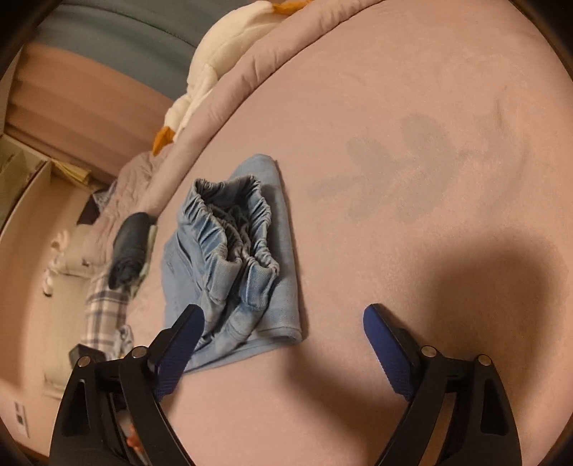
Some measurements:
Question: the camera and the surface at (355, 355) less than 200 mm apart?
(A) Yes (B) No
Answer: A

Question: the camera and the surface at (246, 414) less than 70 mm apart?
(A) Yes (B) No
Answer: B

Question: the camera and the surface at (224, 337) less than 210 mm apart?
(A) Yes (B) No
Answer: A

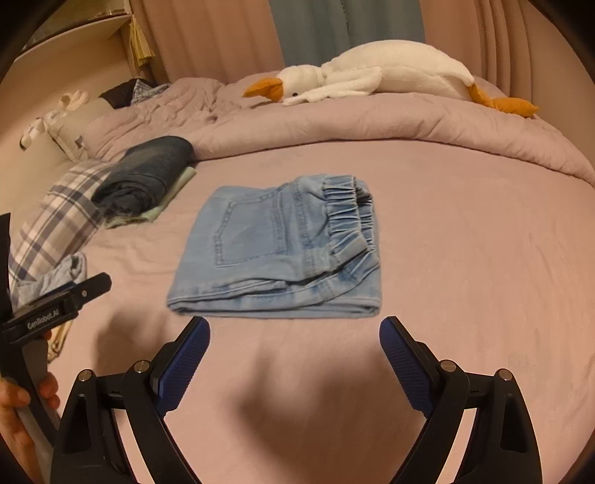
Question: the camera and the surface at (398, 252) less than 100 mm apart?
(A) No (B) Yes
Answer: A

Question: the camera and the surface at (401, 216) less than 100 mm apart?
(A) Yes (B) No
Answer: B

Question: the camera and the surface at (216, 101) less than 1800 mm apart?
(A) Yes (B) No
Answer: A

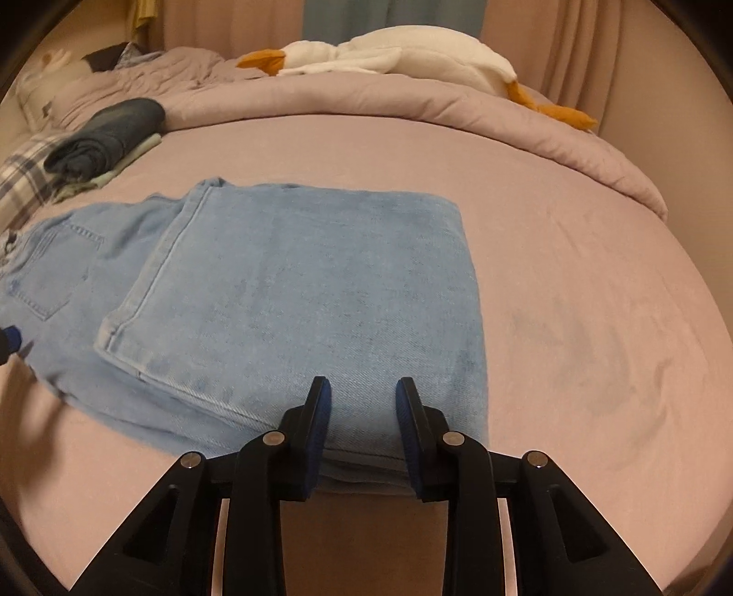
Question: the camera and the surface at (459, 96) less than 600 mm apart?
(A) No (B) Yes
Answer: B

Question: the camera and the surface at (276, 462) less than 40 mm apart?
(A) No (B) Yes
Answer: A

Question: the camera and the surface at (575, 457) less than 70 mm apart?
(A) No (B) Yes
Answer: A

